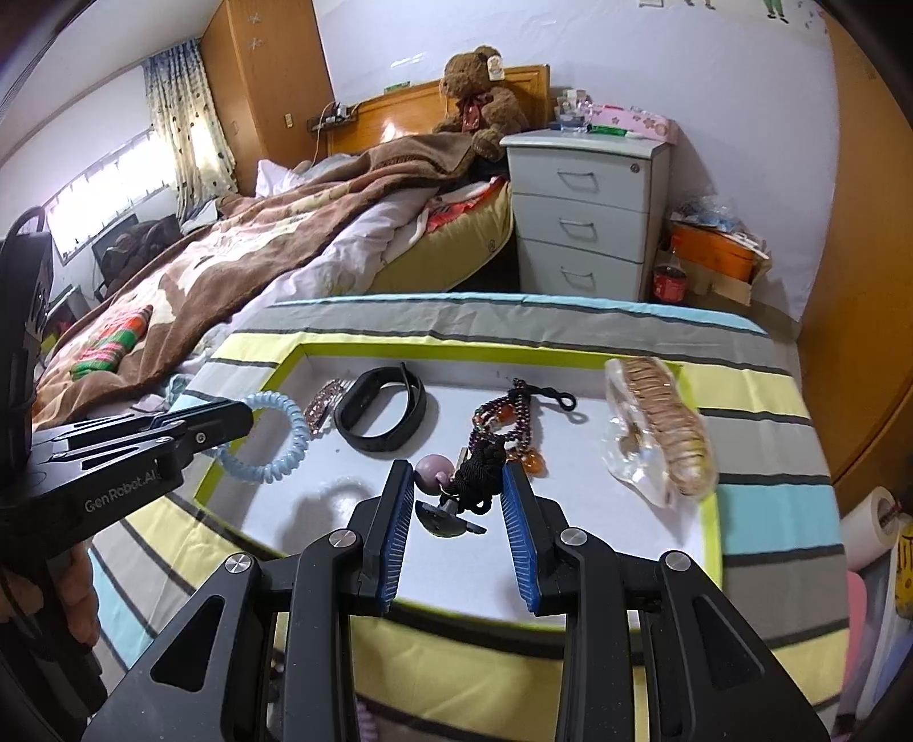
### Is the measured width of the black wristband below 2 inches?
no

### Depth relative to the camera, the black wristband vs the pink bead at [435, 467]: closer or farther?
farther

